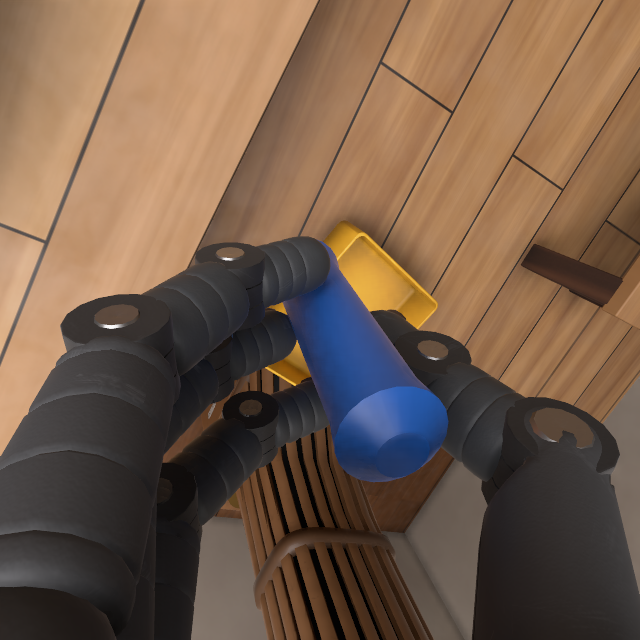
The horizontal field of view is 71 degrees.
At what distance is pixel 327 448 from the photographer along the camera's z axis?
1046mm

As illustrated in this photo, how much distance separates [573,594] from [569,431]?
0.114 feet

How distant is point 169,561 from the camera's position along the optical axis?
0.088m

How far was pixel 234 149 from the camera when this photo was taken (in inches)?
12.14

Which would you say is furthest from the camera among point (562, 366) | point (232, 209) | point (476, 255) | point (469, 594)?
point (469, 594)

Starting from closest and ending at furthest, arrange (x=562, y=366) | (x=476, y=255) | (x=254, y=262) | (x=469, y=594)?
(x=254, y=262) → (x=476, y=255) → (x=562, y=366) → (x=469, y=594)

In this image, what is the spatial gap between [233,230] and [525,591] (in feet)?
1.275

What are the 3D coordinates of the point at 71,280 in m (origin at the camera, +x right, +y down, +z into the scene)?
(-0.174, -0.028, 0.312)

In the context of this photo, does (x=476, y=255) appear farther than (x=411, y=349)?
Yes

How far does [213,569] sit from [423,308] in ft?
4.409

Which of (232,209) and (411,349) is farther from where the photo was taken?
(232,209)

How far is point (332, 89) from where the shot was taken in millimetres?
389

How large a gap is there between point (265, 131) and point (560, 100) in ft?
1.030

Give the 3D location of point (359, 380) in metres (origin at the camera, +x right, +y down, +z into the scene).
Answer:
(0.007, 0.011, 0.082)

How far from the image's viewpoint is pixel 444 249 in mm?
498

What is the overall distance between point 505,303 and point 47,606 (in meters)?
0.587

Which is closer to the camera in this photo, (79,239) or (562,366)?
(79,239)

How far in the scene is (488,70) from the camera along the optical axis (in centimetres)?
42.5

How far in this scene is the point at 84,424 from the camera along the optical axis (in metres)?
0.054

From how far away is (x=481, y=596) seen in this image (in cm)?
6.9

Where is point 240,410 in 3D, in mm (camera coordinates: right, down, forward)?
(-22, 25, 125)

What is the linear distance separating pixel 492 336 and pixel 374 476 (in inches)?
21.49

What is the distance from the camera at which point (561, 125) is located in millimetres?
476
